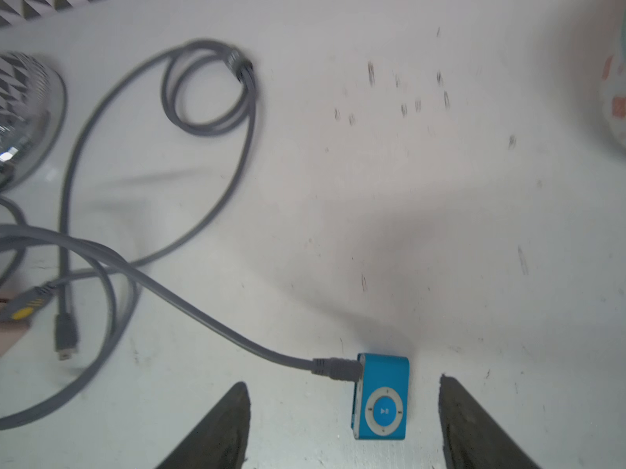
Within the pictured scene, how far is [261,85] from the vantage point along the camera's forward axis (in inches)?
9.47

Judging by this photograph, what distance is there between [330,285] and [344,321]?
0.96 inches

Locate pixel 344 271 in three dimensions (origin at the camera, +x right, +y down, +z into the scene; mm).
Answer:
(23, 24, 181)

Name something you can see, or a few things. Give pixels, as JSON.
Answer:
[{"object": "grey cable", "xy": [193, 309]}]

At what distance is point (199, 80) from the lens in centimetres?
25.7

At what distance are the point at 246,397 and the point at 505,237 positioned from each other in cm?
17.4

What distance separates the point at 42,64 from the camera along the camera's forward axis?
0.950ft

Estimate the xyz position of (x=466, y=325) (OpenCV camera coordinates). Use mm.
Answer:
(95, 52, 157)

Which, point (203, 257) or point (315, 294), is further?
point (203, 257)

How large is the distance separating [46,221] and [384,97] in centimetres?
31.4

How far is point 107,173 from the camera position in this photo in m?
0.248

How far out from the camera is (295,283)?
0.186 metres

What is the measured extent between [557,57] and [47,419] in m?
0.452

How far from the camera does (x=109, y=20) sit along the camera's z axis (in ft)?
1.016

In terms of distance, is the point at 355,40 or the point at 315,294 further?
the point at 355,40

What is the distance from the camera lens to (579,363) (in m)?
0.141

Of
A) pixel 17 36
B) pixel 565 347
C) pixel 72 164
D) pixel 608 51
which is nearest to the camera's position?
pixel 565 347

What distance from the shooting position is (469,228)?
0.566 feet
